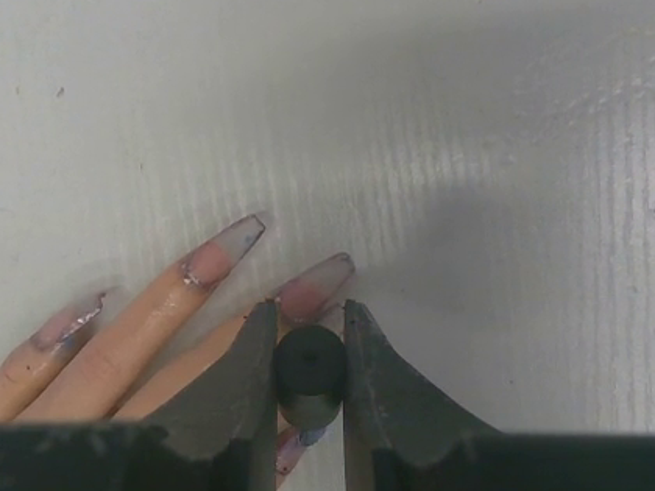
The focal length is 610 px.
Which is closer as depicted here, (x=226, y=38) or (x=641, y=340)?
(x=641, y=340)

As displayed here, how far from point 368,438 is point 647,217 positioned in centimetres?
9.8

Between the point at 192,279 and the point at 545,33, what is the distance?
0.104m

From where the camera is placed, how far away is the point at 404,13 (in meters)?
0.149

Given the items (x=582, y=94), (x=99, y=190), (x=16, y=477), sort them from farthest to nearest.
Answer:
(x=99, y=190), (x=582, y=94), (x=16, y=477)

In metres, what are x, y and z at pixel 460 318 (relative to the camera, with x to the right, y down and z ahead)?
(0.034, 0.018, 0.153)

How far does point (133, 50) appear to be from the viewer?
172 millimetres

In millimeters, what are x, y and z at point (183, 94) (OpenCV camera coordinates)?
(-40, -42, 169)

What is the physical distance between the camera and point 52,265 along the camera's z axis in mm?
191

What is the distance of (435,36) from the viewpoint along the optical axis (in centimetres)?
14.7

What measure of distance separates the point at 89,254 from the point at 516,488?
175mm

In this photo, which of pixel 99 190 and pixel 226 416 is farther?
pixel 99 190

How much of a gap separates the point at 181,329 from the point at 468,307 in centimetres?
7.8

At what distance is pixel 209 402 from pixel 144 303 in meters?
0.079

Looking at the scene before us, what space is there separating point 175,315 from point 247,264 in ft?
0.079

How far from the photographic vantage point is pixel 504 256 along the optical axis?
14.8cm

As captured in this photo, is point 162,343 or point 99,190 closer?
point 162,343

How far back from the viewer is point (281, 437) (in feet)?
0.533

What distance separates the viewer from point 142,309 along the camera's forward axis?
15.9cm

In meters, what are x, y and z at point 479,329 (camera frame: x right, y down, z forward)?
(0.038, 0.021, 0.153)

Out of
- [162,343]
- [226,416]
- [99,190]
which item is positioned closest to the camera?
[226,416]

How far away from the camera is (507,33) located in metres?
0.142

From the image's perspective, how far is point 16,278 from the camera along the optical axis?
196 mm
